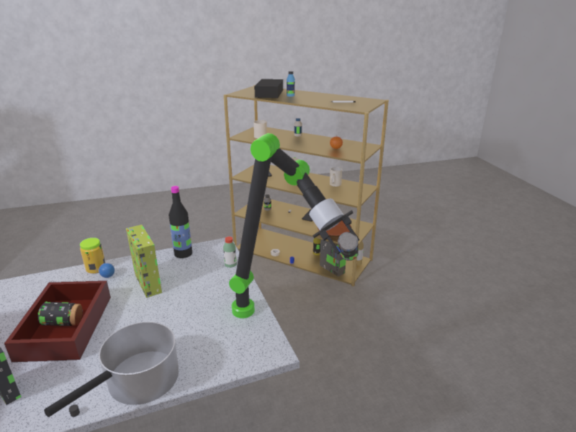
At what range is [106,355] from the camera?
1.234 m

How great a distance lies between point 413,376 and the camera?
2.058 metres

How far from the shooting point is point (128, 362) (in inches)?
51.45

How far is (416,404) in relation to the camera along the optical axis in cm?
192.3

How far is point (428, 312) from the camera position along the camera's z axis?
2462mm

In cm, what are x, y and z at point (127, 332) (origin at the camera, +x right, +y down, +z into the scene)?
(-46.8, 33.8, 128.9)

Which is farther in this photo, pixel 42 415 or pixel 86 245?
pixel 86 245

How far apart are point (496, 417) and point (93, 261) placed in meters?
1.763

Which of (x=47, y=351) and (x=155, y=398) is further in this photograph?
(x=47, y=351)

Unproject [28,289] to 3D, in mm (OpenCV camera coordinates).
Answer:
(-955, 271, 1629)

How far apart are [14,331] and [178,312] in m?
0.483

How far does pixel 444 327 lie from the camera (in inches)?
92.82

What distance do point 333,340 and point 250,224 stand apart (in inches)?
46.74

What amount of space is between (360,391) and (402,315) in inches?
23.51

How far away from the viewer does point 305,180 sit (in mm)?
1295

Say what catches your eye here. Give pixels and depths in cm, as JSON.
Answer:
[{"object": "pot", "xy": [130, 358], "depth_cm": 132.2}, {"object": "box", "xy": [144, 261], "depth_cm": 152.0}, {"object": "jar", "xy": [60, 314], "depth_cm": 139.8}, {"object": "bottle", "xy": [230, 253], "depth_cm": 172.4}]

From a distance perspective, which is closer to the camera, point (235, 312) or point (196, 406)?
point (235, 312)

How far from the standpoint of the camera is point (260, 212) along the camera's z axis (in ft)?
4.277
